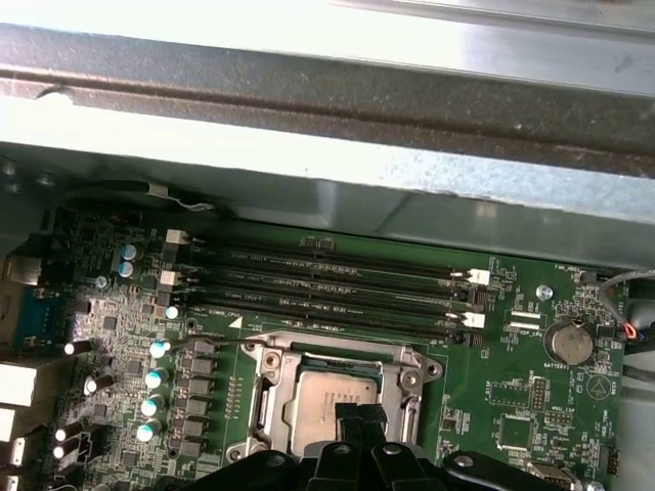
> Which is closer: point (609, 402), point (465, 97)?
point (465, 97)
> Depth of the green motherboard near (511, 398) from the viewer?
8.0 inches
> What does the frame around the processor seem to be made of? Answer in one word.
Metal
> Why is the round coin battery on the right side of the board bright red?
The round battery isn't red; it's a silvery grey.
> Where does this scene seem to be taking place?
It looks like the inside of an open computer or server case.
